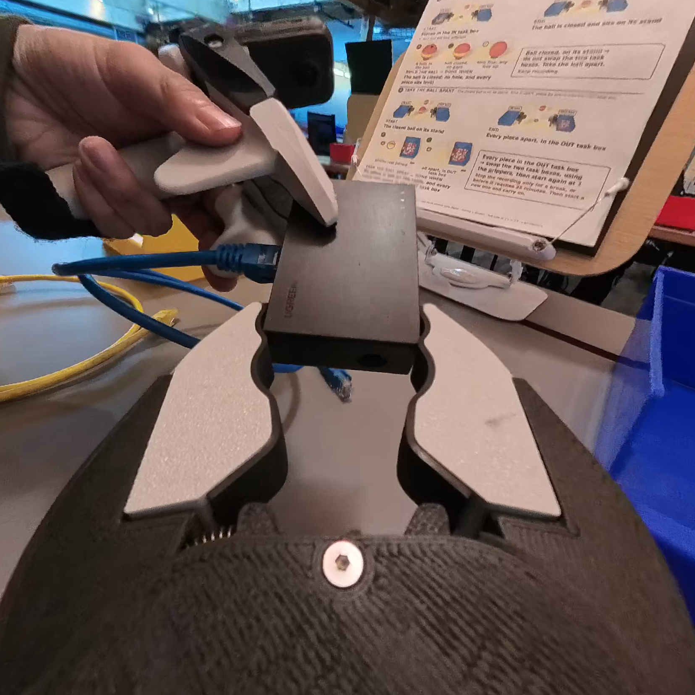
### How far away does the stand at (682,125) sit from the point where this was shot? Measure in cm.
29.8 cm

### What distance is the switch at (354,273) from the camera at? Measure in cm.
12.4 cm

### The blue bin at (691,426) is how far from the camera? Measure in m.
0.291 m

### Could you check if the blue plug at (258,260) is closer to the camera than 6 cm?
no

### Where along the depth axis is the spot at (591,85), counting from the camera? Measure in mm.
328 mm

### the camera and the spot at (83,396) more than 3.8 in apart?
yes

